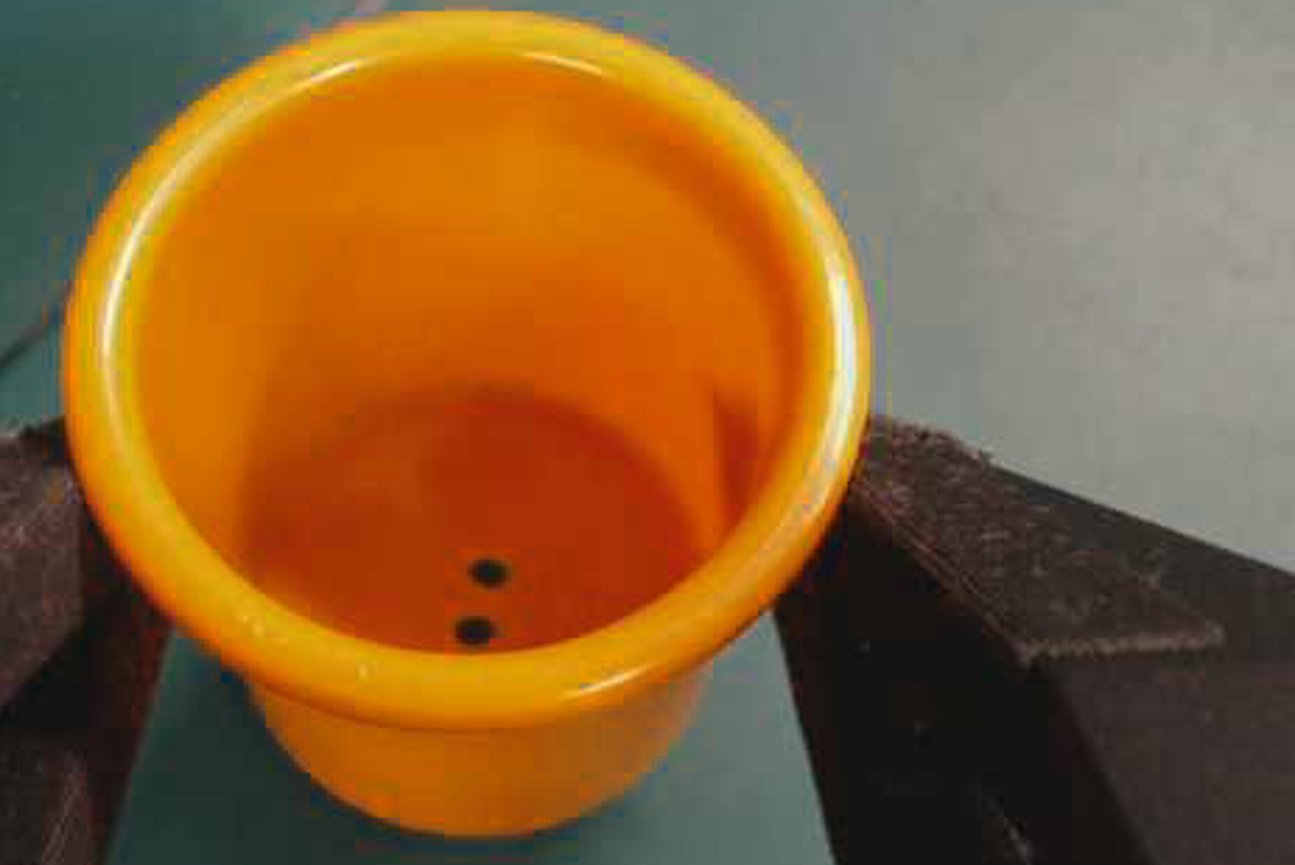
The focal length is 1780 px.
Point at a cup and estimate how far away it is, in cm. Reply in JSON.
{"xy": [468, 326], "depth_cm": 15.7}
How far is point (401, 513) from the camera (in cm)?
16.2
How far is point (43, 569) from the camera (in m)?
0.11
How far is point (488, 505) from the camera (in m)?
0.16
